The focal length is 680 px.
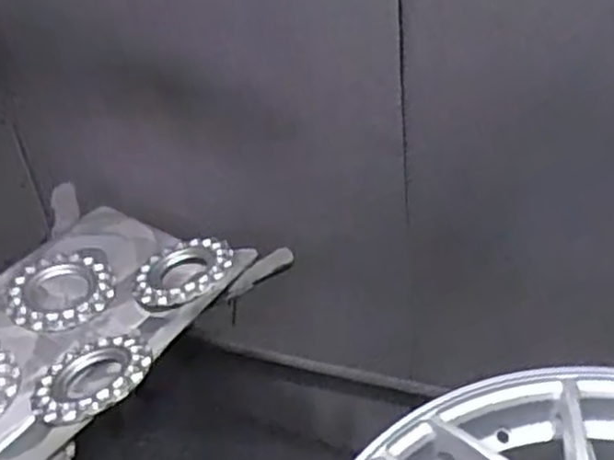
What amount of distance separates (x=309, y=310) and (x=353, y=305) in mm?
93

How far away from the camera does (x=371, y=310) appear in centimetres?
137.3

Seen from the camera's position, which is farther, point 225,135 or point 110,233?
point 110,233

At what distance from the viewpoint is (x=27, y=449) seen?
86.7 cm

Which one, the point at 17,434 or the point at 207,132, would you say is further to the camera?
the point at 207,132

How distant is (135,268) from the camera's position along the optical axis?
1.149 metres

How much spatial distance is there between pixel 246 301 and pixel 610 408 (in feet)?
3.078

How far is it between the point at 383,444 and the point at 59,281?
0.749 m

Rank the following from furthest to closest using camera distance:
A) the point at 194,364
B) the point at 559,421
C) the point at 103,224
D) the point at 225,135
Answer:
the point at 194,364 → the point at 103,224 → the point at 225,135 → the point at 559,421

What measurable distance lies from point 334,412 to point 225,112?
0.800 meters

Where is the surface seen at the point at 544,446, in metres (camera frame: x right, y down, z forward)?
(0.198, 0.181, 0.563)

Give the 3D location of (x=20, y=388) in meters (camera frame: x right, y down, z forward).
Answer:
(-0.398, 0.221, 0.967)

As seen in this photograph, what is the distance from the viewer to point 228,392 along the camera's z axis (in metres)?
1.571

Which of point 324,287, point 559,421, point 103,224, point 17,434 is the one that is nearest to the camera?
point 559,421

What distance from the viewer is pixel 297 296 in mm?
1394

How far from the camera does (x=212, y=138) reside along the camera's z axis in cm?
110.1

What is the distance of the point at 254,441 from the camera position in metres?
1.594

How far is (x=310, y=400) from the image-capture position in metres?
1.534

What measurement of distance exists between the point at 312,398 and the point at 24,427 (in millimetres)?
742

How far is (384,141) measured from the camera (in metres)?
1.153

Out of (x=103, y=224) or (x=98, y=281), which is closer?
(x=98, y=281)

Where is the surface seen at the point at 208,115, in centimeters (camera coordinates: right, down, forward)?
(-14.7, -17.2, 102.9)

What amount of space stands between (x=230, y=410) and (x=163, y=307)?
61.4 cm
